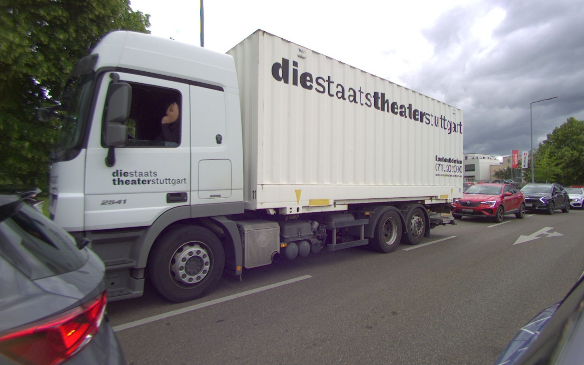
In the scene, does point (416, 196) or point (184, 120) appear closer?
point (184, 120)

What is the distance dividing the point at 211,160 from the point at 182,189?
0.53m

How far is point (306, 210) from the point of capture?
16.7ft

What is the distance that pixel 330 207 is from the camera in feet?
18.0

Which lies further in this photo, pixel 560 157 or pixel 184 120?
pixel 560 157

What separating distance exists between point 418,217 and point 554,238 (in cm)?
423

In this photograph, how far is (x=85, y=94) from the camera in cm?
321

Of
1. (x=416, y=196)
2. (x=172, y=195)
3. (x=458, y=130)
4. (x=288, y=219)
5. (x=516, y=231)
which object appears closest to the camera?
(x=172, y=195)

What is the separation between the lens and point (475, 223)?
11.6 metres

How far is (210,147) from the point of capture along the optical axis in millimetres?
4025

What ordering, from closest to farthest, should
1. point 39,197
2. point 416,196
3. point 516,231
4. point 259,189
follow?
point 39,197, point 259,189, point 416,196, point 516,231

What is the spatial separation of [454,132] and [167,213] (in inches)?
322

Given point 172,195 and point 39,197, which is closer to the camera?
point 39,197

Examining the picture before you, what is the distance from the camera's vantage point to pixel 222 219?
16.2ft

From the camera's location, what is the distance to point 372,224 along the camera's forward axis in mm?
6300

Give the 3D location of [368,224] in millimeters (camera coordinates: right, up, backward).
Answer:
(1704, -934, -6382)

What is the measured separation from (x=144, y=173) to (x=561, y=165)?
4984 centimetres

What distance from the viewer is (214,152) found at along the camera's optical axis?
4042 millimetres

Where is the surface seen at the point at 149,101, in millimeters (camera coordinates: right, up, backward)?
(-2453, 1319, -5350)

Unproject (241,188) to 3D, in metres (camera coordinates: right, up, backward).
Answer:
(-0.66, -0.13, -4.32)

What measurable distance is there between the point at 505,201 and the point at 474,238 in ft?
17.9

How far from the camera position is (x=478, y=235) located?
871cm

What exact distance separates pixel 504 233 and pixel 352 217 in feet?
19.6
